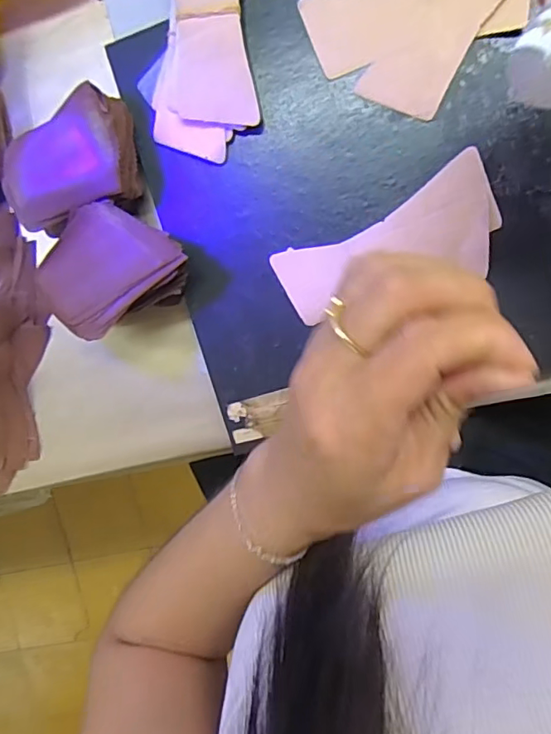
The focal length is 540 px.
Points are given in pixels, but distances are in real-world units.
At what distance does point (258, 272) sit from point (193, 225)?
5.6 centimetres

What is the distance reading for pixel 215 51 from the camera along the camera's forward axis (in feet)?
1.14

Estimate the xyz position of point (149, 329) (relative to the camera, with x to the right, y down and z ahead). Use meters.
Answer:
(-0.101, -0.030, 0.432)

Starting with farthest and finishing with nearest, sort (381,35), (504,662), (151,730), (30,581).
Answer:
(30,581)
(381,35)
(151,730)
(504,662)

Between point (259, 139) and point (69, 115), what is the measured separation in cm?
12.6

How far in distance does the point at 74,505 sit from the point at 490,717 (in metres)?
1.22

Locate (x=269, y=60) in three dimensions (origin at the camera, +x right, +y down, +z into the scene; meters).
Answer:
(-0.004, -0.206, 0.360)

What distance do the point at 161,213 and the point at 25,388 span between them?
186mm

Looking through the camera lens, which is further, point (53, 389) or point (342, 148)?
point (53, 389)

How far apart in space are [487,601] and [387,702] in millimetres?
59

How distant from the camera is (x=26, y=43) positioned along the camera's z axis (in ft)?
1.32

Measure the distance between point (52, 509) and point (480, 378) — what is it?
128.9cm

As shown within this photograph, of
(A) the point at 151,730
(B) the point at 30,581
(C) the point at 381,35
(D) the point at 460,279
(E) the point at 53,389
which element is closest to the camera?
(D) the point at 460,279

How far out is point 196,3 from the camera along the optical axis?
0.35 meters

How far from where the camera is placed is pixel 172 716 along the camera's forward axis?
28.2 centimetres

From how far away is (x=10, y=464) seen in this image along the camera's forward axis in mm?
451

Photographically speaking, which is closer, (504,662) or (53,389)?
(504,662)

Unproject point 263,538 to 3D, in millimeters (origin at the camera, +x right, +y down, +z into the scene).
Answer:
(-5, 78, 247)

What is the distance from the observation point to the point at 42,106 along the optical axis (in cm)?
40.4

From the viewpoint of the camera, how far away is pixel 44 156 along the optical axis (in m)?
0.35

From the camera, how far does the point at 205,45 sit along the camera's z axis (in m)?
0.35

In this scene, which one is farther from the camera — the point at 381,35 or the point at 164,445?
the point at 164,445

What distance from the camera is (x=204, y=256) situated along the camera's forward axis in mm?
377
